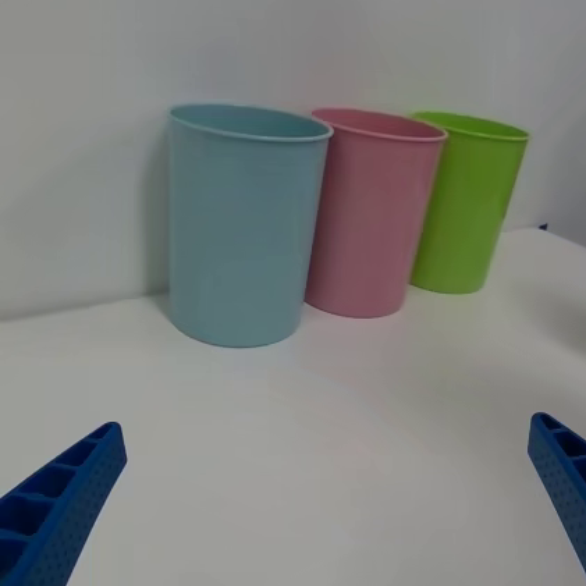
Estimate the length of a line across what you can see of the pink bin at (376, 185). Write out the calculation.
Real size ≈ 24.6 cm
Edges: (371, 316), (380, 113)
Apparent size = sqrt((380 - 371)^2 + (316 - 113)^2) = 203 px
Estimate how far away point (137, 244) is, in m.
0.589
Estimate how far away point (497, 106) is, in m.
0.834
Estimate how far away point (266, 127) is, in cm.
58.6
